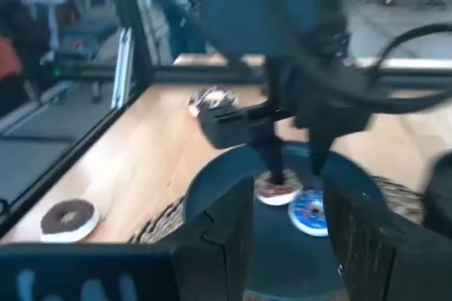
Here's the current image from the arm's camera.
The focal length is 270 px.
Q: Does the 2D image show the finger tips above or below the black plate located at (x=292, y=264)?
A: above
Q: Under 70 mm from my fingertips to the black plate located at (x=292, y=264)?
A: no
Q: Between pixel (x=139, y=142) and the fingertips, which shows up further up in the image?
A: pixel (x=139, y=142)
